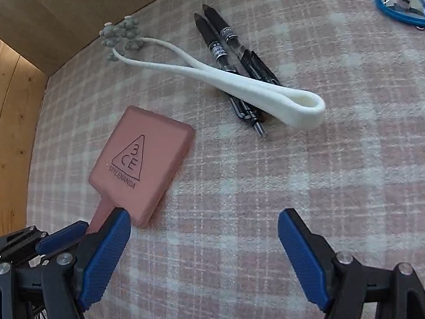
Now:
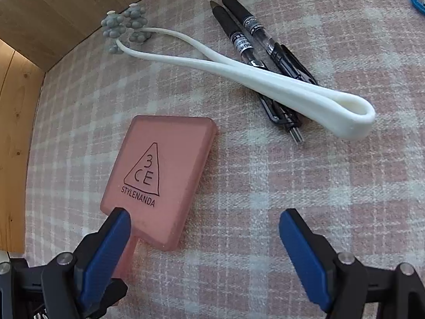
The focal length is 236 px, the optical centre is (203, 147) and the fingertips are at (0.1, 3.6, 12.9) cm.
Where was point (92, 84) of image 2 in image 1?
[92, 87]
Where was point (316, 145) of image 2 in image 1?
[278, 137]
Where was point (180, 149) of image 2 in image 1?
[162, 142]
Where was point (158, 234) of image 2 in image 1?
[136, 212]
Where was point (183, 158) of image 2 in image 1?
[164, 149]
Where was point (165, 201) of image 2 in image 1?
[145, 185]
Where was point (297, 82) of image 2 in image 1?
[258, 82]
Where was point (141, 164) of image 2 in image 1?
[128, 151]
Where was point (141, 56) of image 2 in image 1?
[133, 64]
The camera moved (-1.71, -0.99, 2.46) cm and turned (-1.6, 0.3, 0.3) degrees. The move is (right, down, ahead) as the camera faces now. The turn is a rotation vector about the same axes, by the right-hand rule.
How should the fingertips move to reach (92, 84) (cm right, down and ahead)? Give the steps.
Match in image 1: (92, 87)
Lens distortion: too large to triangulate
Estimated depth: about 27.0 cm
Right of the camera: about -14.2 cm
Down from the camera: about -8.0 cm
Offset = (right, down, depth) - fingertips = (-14.2, -8.0, 27.0) - (0.1, 3.6, 12.9) = (-14.3, -11.6, 14.1) cm
Between the fingers? no
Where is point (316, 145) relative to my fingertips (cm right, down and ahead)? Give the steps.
Match in image 1: (278, 137)
Lens distortion: too large to triangulate
Estimated depth: about 12.5 cm
Right of the camera: about 6.5 cm
Down from the camera: about -0.1 cm
Offset = (right, down, depth) - fingertips = (6.5, -0.1, 12.5) - (0.1, 3.6, 12.9) = (6.4, -3.7, -0.4) cm
Between the fingers? no
